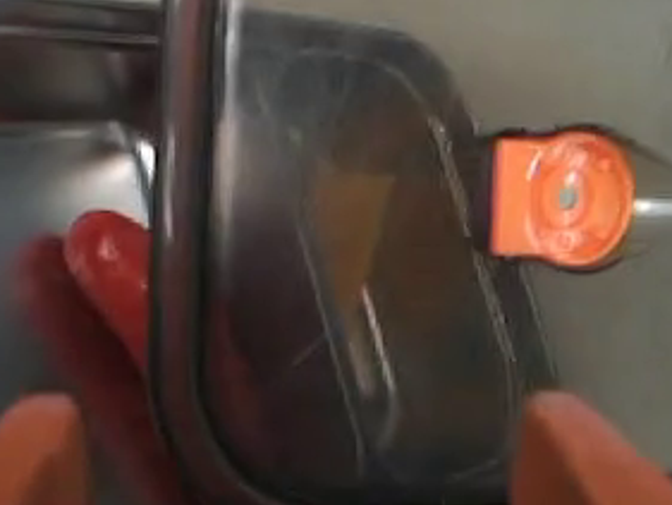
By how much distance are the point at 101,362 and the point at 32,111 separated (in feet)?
0.247

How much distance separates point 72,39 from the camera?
0.302 meters

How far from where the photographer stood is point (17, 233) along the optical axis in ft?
1.079

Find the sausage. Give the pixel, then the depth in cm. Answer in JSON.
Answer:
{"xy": [113, 300], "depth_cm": 32.3}

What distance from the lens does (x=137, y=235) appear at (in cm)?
33.0

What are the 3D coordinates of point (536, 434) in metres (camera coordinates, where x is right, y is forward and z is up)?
(0.018, 0.111, -0.017)

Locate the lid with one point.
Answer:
(603, 13)

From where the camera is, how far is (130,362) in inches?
13.57

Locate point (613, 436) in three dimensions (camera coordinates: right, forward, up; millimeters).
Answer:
(25, 108, -16)

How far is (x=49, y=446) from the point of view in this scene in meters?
0.103

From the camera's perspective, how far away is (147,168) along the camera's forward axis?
372mm

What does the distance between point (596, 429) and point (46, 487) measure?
0.160 ft

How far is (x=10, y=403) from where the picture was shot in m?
0.312

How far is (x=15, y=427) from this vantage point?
10.7 centimetres
